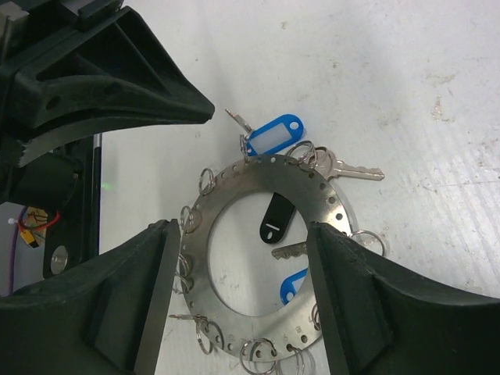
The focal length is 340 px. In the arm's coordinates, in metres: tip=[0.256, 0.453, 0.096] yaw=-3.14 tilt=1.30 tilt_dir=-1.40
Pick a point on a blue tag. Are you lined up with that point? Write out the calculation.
Blue tag: pixel (280, 133)
Going straight down, the gripper lands at: (313, 257)
Error right in the image ~ -0.016 m
Error up in the image ~ 0.091 m
Image right, in the arm's axes = (cos(yaw), sin(yaw)) = (cos(-3.14), sin(-3.14)) = (-1.000, -0.002)
Image up, in the arm's axes = (-sin(yaw), cos(yaw)) = (0.002, -1.000)
Move = error right * image right + error up * image up = -0.016 * (-1.000, -0.002) + 0.091 * (0.002, -1.000) = (0.016, -0.091) m
New position = tip + move = (0.256, 0.453) + (0.016, -0.091) = (0.272, 0.362) m
Length of the move = sqrt(0.016**2 + (-0.091)**2) = 0.092 m
Lined up (within 0.02 m)? 0.092 >= 0.02, so no
